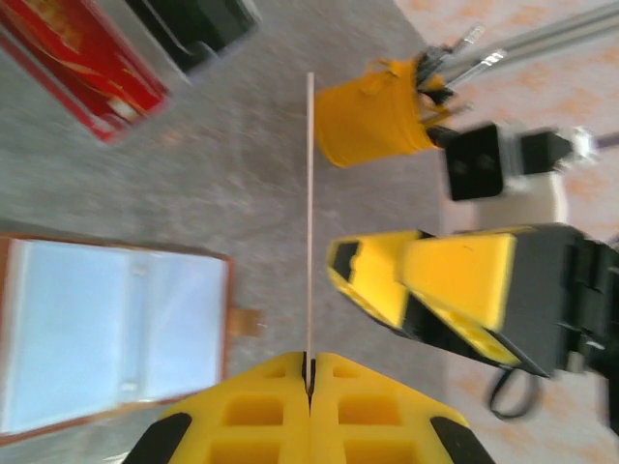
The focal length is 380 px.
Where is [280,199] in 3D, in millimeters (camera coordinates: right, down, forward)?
(-23, -32, 366)

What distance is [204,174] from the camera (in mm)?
299

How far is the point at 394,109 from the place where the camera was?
1.165 feet

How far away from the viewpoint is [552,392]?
59.9 cm

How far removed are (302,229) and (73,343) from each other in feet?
0.750

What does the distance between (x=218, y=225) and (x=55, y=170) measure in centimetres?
11.9

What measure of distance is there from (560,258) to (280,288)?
0.249 meters

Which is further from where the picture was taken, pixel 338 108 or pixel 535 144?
pixel 338 108

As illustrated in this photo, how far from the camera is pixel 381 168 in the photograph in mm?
532

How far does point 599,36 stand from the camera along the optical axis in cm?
62.6

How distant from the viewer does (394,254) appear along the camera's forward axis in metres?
0.212

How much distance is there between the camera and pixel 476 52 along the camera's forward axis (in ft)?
2.403

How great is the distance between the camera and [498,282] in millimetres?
131

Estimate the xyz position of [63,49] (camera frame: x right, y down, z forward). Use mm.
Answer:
(-128, -97, 200)

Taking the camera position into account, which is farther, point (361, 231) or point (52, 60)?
point (361, 231)

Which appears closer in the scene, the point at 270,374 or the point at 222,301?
the point at 270,374

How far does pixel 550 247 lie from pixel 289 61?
0.325 m

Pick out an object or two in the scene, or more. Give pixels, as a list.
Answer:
- thin credit card [309,213]
